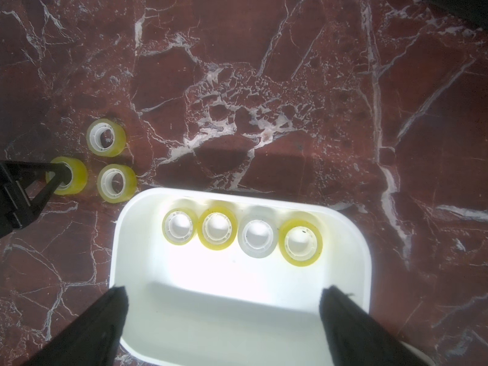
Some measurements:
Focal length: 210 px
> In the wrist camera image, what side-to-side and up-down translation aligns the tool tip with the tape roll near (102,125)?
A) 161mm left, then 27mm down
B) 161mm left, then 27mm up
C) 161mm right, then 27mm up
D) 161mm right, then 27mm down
B
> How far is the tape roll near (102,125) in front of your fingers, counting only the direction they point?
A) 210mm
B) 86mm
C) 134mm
A
